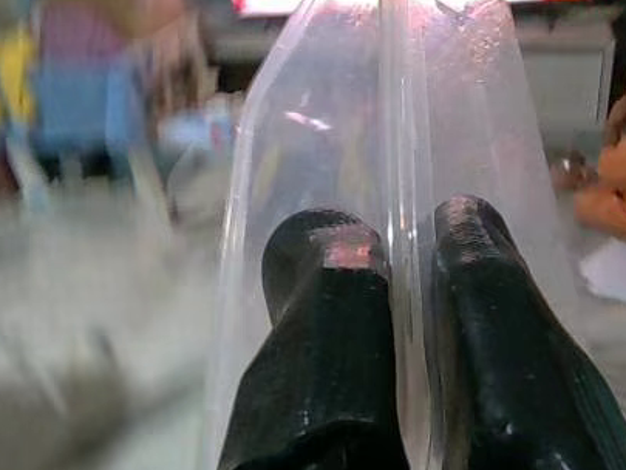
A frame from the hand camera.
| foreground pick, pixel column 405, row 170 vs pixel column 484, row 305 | Pixel column 484, row 305 |
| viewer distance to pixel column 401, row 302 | 0.08 m |
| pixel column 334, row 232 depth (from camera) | 0.09 m |
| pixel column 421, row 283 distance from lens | 0.08 m |
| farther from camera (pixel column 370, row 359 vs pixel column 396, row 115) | Pixel column 396, row 115 |
